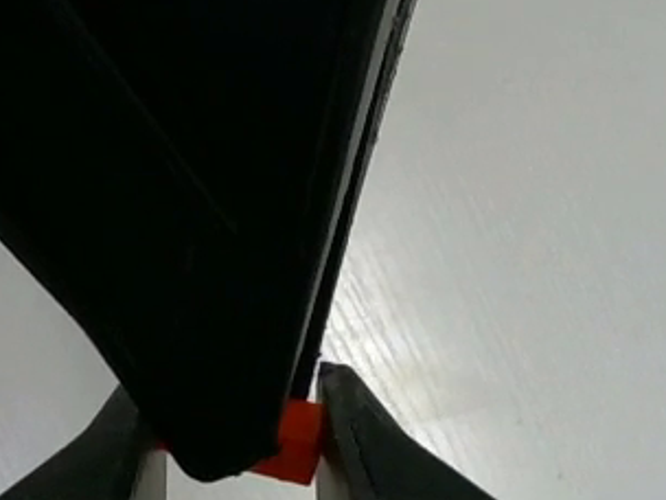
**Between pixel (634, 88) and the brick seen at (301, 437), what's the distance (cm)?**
32.2 cm

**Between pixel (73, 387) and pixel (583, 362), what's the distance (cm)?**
22.9 cm

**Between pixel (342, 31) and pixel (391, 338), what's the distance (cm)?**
30.5 cm

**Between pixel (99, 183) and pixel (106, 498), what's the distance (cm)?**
3.6 cm

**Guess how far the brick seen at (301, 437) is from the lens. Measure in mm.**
123 mm

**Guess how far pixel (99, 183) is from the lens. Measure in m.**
0.099 m

